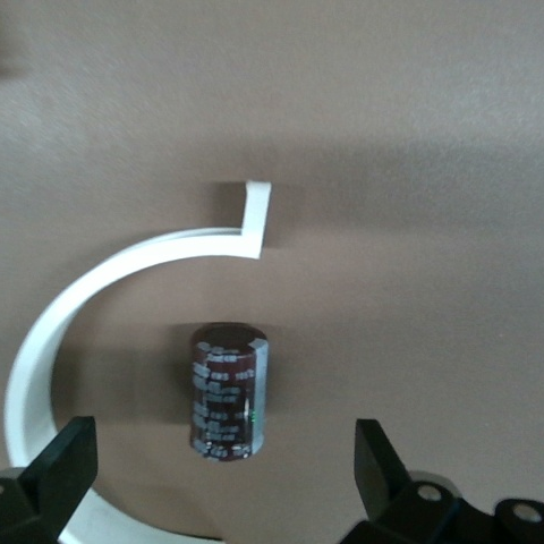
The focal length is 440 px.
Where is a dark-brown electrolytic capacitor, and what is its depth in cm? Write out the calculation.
Location: (226, 390)
Opposite edges: (227, 461), (230, 322)
Size in the image = √((230 - 227)² + (461 - 322)²) = 139 px
Actual size ≈ 5.4 cm
Depth = focal length · actual size / size in the image = 440 · 5.4 / 139 = 17.1 cm
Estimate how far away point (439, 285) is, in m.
0.18
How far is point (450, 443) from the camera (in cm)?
20.5
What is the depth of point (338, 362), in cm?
19.1
